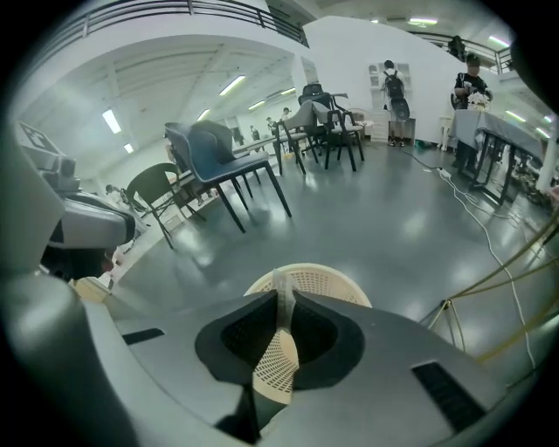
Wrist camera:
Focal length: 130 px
**From this vantage point, how far off is the spot at pixel 281,263?
(A) 2.2 feet
(B) 7.0 feet
(C) 3.9 feet**
A

**Tell me the distance from the camera to the spot at pixel 298,135.
(A) 2.8 feet
(B) 4.7 feet**
B

**What distance separates the spot at pixel 245,115 from the camera?
(A) 29.5 feet
(B) 14.2 feet
(C) 3.3 feet
(D) 6.8 feet**
B

**At what distance from the camera does the spot at pixel 226,158 appear?
(A) 3.4 feet
(B) 6.1 feet**
A

**Depth reading at the spot at pixel 184,182?
(A) 4.5 feet
(B) 0.9 feet
(C) 2.6 feet
(D) 1.5 feet**
A

